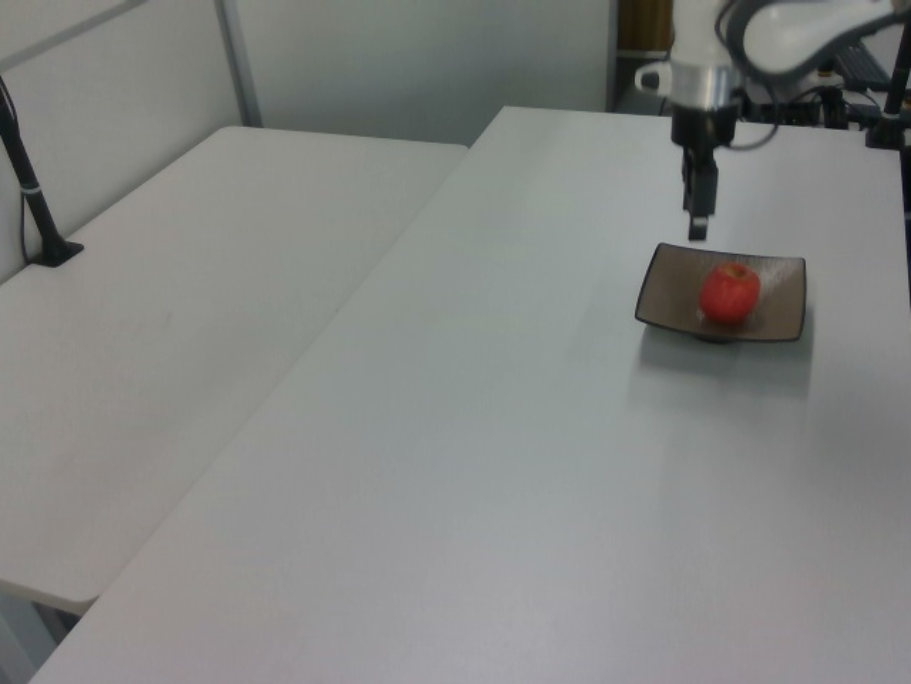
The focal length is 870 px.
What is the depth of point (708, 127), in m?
1.019
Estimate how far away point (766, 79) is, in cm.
88.4
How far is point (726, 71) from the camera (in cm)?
97.7
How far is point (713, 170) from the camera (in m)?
1.019
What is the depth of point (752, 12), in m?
0.855
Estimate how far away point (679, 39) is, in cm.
98.7
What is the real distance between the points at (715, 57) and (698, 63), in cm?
1.9
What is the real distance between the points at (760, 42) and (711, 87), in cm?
13.3
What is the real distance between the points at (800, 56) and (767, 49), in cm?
3.2
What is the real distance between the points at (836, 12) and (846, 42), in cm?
3.2
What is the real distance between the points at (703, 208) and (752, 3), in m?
0.255
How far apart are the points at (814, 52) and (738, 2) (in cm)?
13.1
